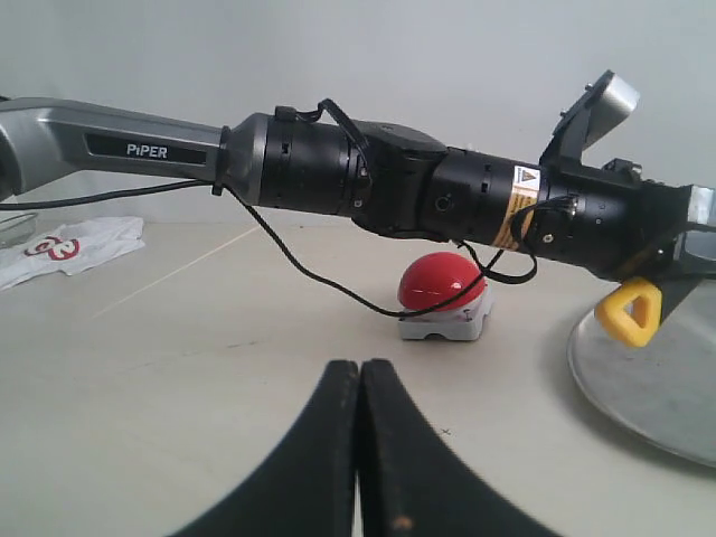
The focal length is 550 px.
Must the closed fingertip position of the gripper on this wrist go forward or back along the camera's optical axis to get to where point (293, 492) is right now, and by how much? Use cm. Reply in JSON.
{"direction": "back", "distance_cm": 5.0}

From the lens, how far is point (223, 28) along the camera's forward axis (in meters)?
0.85

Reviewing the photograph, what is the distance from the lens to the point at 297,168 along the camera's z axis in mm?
348

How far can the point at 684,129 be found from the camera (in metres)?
0.59

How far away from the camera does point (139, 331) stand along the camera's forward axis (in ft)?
2.57

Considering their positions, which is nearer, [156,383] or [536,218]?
[536,218]

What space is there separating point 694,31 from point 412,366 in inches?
17.02

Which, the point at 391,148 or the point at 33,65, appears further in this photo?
the point at 33,65

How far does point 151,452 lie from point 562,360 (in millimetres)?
384

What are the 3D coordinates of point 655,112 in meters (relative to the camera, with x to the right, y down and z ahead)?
(0.322, -0.146, 0.601)

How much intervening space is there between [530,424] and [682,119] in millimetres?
381

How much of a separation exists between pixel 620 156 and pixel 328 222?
1.695 feet

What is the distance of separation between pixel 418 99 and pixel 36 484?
0.61m

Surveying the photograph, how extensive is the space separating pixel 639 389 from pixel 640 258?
0.14 m

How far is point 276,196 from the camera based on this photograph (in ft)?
1.17

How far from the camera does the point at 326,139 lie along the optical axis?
0.35m

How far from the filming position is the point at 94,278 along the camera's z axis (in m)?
1.07

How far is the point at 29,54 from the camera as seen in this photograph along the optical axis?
109.6 cm

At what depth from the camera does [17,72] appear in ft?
3.75

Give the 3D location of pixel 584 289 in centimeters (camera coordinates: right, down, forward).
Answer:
(24.1, 4.4, 58.7)

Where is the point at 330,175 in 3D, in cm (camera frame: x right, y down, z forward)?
(-1.7, -4.6, 35.1)

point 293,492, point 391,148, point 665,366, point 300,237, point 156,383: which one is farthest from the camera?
point 300,237

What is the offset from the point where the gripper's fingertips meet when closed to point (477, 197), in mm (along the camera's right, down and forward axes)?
(77, -64, 230)

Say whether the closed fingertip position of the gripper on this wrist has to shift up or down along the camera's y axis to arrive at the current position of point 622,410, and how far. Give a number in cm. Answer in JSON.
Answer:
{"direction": "down", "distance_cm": 8.9}

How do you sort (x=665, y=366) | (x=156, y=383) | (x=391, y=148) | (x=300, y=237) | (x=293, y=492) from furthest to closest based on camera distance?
(x=300, y=237) > (x=156, y=383) > (x=665, y=366) > (x=391, y=148) > (x=293, y=492)

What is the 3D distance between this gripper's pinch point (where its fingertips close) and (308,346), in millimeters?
513
